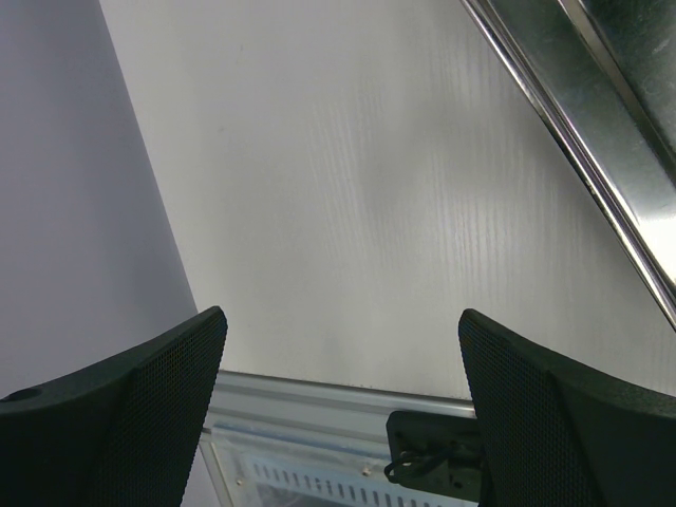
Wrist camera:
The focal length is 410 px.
**Quick sanity check: the spot at 60,228 more than 0.7 meters out from the camera? (yes/no)**
No.

**Is the spot at 306,22 more in the foreground than the spot at 202,288? (yes/no)**
Yes.

**Which is at a greater distance from the camera, the spot at 339,364 or the spot at 277,124?**
The spot at 339,364.

**Depth-wise, which is further back, the spot at 342,479 or the spot at 156,407?**
The spot at 342,479.

**Straight-line distance, the spot at 342,479 to the spot at 306,22, in metres?**
0.344 meters.

